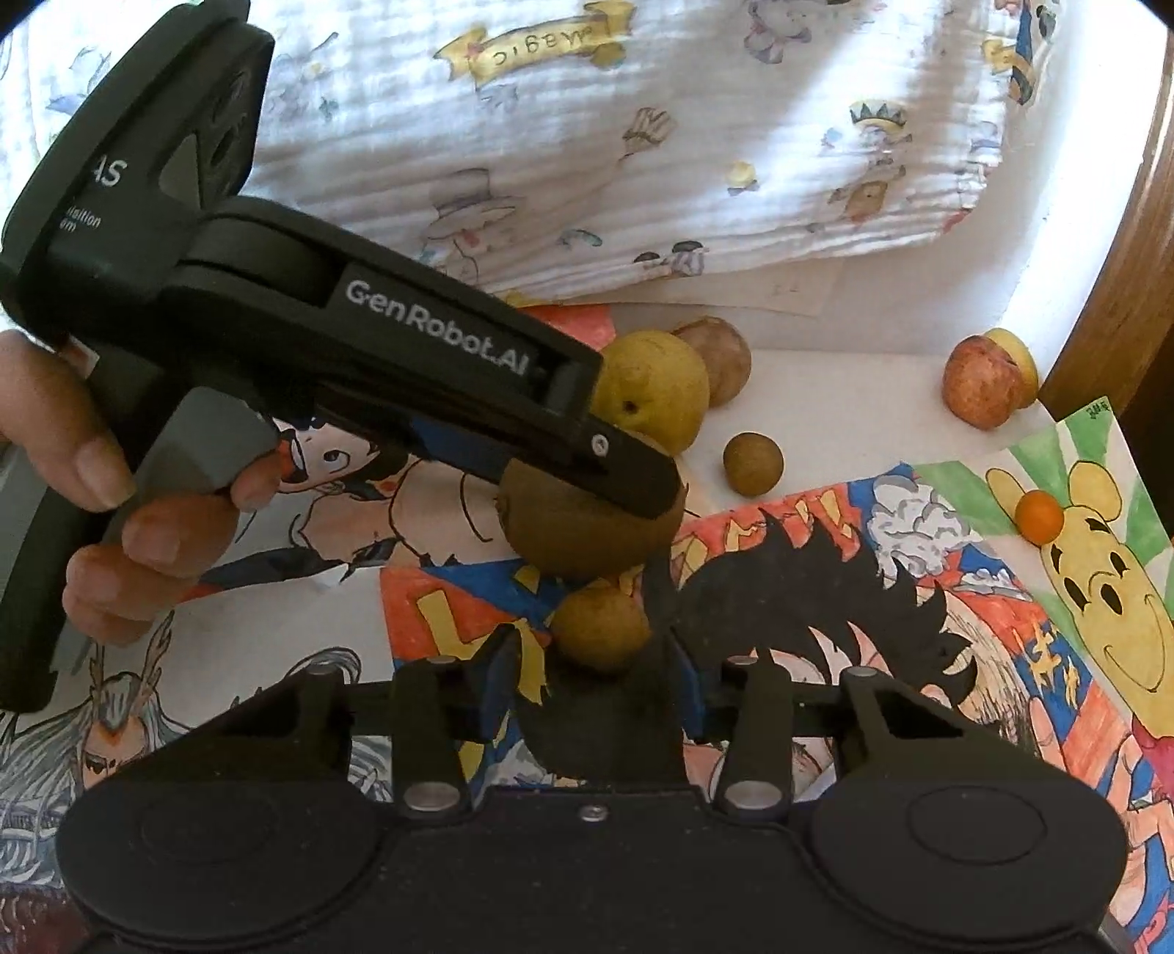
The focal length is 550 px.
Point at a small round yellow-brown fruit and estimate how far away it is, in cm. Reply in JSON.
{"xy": [602, 628], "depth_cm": 16.0}
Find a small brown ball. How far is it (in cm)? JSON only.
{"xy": [753, 463], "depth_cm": 22.6}
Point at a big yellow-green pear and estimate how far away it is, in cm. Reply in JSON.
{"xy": [650, 388], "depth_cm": 20.7}
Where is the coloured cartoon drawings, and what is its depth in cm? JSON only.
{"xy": [844, 588], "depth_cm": 20.7}
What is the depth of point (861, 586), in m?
0.208
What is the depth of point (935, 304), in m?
0.336
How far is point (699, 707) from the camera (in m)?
0.094
